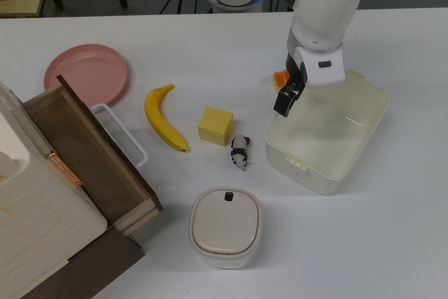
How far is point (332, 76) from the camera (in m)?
0.63
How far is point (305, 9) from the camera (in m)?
0.56
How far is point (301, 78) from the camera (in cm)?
70.5
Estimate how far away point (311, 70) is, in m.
0.63
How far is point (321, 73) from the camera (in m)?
0.63
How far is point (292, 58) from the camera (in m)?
0.68
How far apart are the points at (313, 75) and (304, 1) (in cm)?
11.5
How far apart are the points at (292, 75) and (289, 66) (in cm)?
1.7
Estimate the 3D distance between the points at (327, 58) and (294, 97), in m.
0.14
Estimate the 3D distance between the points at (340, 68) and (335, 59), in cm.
1.7
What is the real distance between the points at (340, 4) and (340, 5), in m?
0.001
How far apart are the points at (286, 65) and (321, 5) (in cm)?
18.8
